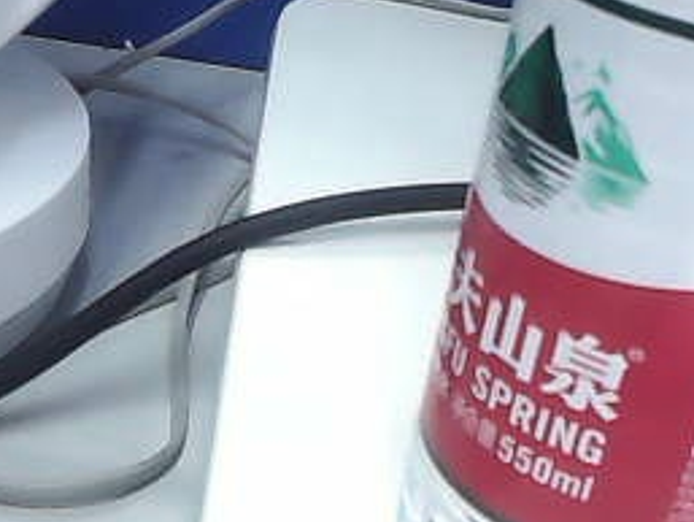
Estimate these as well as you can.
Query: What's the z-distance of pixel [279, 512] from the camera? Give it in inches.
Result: 9.9in
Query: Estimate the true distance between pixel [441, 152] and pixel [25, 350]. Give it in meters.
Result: 0.140m
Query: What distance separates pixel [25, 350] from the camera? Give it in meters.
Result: 0.343m
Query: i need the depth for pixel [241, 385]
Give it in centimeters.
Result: 28.3cm
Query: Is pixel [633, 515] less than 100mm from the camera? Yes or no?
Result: no
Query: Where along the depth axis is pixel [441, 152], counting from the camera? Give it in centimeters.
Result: 38.5cm
